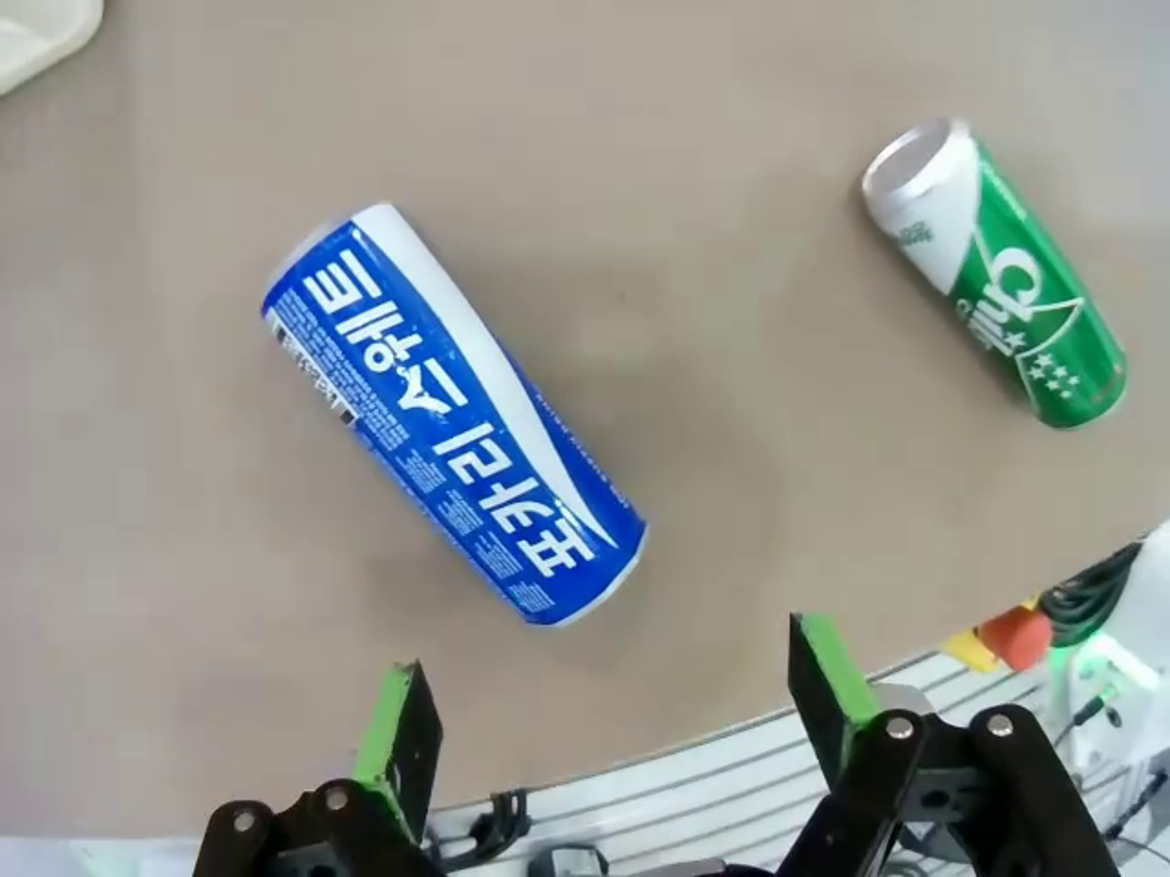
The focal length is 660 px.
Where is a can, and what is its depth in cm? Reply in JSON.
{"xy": [368, 311], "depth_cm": 16.3}
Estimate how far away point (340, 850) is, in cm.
8.0
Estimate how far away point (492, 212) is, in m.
0.204
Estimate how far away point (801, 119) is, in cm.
22.1
